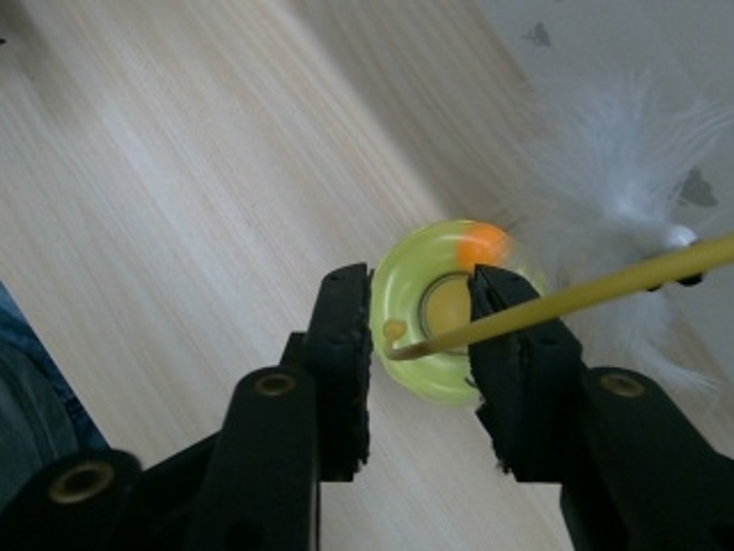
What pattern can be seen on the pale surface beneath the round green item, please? Streaky wood grain
Estimate, in the real 3D scene, the distance from the ball at (482,244) to the toy at (414,311). Use metres. Tell me briefly. Just about 0.044 meters.
Do you think the toy at (414,311) or pixel (175,274) is closer to the camera? Answer in a sentence. The toy at (414,311) is in front.
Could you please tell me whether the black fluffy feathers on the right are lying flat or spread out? The fluffy feathers are spread out, but they are white, not black.
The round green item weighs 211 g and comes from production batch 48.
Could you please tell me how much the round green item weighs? 211 g
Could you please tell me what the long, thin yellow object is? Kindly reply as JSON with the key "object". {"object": "stick"}
